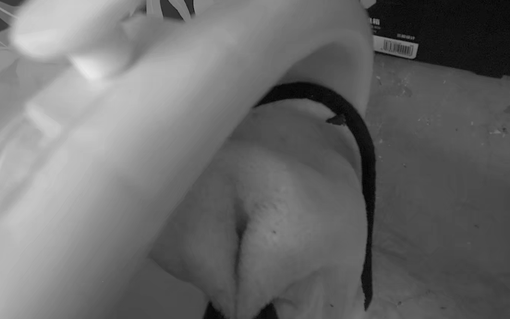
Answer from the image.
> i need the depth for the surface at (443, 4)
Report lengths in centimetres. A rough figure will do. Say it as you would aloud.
Eighteen centimetres.
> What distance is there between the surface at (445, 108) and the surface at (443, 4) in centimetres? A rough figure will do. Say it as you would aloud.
Eight centimetres.
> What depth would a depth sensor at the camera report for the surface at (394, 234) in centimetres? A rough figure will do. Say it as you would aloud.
Twenty-one centimetres.
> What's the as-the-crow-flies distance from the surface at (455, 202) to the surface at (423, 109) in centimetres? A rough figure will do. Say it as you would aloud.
Eight centimetres.
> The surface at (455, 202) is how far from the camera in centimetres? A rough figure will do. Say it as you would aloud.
Twenty centimetres.
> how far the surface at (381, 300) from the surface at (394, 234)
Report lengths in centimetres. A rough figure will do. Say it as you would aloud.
Five centimetres.
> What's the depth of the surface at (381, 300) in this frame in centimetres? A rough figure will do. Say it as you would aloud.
Twenty centimetres.
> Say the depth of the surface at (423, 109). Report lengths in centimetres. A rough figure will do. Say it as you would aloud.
Twenty-three centimetres.
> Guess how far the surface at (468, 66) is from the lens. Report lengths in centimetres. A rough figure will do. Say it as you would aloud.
Twenty-two centimetres.
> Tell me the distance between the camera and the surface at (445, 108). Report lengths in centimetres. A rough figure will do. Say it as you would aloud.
Twenty-three centimetres.
